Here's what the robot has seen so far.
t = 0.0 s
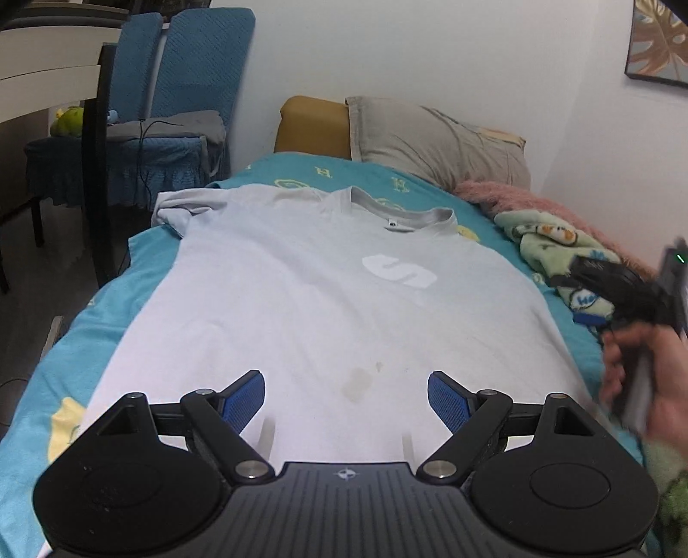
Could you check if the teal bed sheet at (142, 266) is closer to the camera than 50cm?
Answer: Yes.
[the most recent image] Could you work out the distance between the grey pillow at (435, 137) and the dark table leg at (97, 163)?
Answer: 94.8cm.
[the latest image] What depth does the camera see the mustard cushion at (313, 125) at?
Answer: 94.0cm.
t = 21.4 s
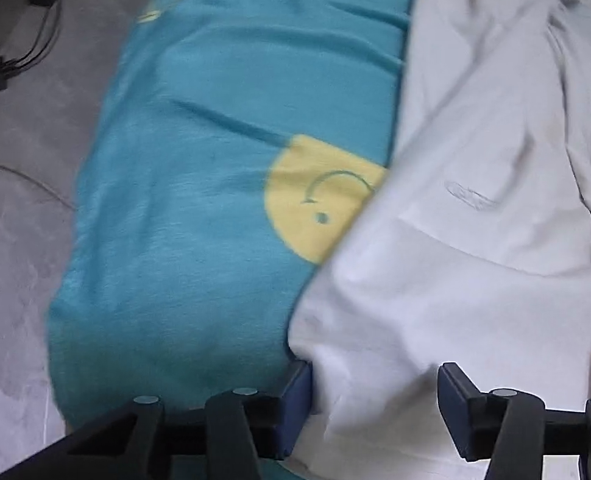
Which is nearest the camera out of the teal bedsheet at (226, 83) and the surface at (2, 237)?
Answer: The teal bedsheet at (226, 83).
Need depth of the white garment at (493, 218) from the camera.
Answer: 22.9cm.
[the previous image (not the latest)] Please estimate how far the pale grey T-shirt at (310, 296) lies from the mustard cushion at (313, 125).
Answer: 86.1cm.
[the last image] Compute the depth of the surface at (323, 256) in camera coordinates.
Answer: 20.4cm.
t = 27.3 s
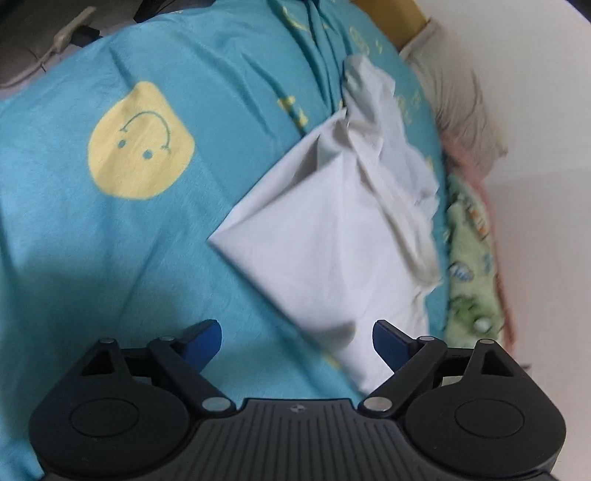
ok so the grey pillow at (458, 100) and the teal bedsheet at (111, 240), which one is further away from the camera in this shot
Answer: The grey pillow.
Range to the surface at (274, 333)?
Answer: 18.3cm.
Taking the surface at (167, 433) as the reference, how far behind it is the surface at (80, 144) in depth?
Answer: 6.1cm.
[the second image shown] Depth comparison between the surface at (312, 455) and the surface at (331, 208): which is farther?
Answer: The surface at (331, 208).
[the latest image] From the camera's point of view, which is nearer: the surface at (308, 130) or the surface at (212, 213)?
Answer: The surface at (212, 213).
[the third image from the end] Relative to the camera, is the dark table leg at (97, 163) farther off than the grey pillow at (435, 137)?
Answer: No.
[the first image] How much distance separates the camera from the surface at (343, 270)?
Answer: 34.4cm.
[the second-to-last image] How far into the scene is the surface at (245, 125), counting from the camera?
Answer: 21.6cm.
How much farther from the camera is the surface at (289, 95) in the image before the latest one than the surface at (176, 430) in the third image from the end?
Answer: 14.5cm.
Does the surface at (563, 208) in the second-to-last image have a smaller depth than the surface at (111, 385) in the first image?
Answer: No.
